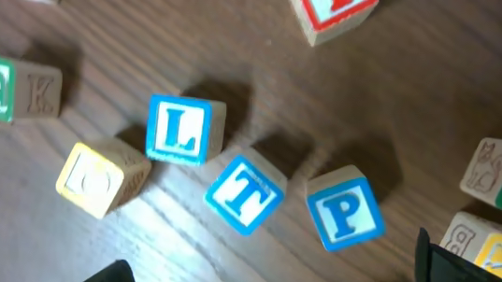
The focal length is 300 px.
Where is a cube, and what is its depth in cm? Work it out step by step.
Pixel: (186, 120)
Endpoints: (181, 162), (189, 98)
Size in pixels = √((189 − 181)² + (162 − 98)²) = 64 px
True size ≈ 3.0 cm
Distance = focal length × true size ÷ size in pixels = 300 × 3.0 ÷ 64 = 14.1 cm
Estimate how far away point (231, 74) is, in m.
0.16
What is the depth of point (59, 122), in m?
0.18
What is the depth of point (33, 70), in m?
0.16
